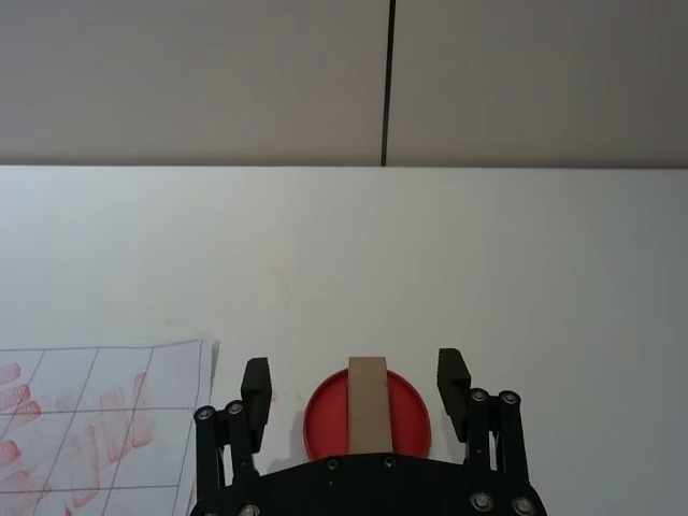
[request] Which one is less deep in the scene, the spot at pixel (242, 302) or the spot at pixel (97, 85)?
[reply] The spot at pixel (242, 302).
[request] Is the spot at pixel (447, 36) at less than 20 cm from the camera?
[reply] No.
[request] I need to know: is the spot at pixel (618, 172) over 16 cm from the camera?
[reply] Yes.
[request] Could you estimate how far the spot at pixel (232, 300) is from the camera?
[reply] 28 cm.
